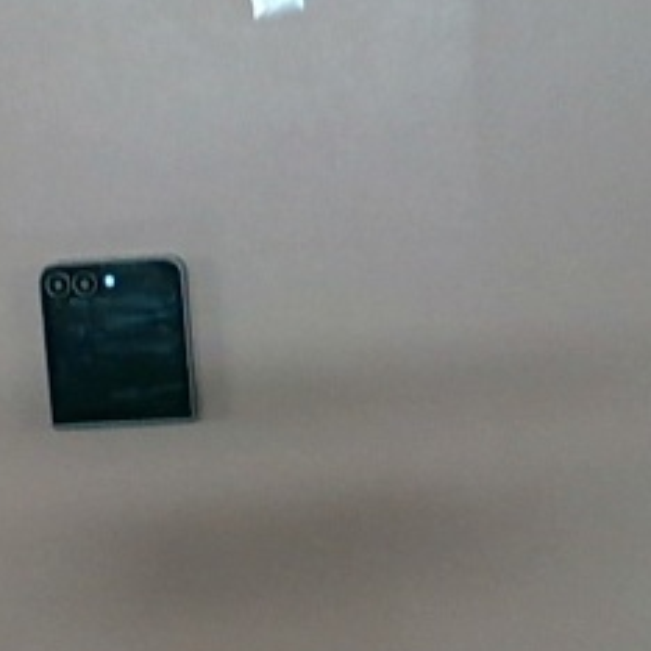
With the gripper fingers opening to 10 centimetres, is the small squarish black phone at (115, 315) too wide to fit between them? Return JSON.
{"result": false}

left or right: which way should the small squarish black phone at (115, 315) move to be centred horizontally in the shot? Return JSON.
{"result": "right"}

